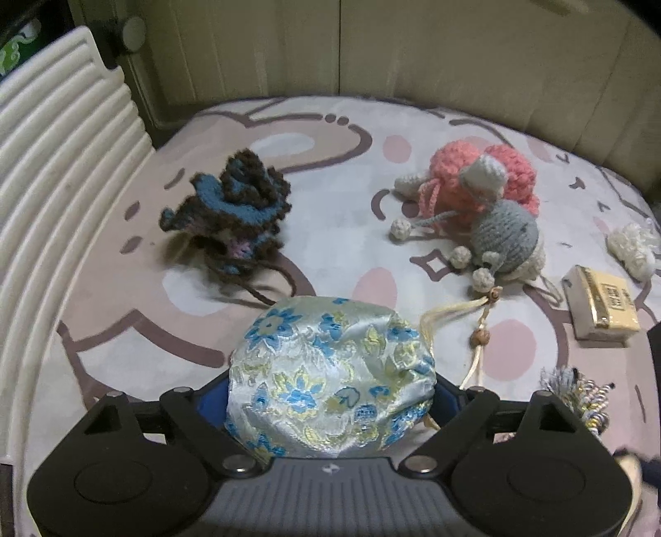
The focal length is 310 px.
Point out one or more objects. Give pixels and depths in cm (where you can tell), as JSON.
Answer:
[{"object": "pale silk pouch", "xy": [331, 355], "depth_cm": 11.9}, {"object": "patterned bedsheet", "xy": [289, 124], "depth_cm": 29.5}, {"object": "ribbed white board", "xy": [54, 165]}, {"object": "pink crochet toy", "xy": [452, 167], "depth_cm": 19.0}, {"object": "gold box", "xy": [601, 306]}, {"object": "white fluffy ball", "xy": [632, 248]}]

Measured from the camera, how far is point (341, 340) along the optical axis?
0.398 ft

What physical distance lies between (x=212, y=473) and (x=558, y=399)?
0.108 metres

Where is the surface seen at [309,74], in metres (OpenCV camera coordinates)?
(-0.025, -0.282, 0.308)

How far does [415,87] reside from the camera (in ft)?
0.997

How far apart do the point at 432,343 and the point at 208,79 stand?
417mm

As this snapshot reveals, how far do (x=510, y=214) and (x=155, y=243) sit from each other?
267mm

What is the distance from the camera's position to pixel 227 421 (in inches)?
4.42

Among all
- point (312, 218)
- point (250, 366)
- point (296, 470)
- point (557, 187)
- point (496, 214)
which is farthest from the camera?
point (557, 187)

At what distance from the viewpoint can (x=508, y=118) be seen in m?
0.305

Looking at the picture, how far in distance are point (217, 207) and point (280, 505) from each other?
0.165m

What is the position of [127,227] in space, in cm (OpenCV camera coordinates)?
(-19.1, -6.9, 23.9)

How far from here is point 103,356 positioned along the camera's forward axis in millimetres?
176

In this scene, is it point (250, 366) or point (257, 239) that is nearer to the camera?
point (250, 366)

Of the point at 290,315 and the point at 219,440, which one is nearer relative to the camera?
the point at 219,440

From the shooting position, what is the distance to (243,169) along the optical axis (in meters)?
0.188

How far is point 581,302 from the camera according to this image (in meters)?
0.177

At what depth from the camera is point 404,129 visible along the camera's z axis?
11.34 inches
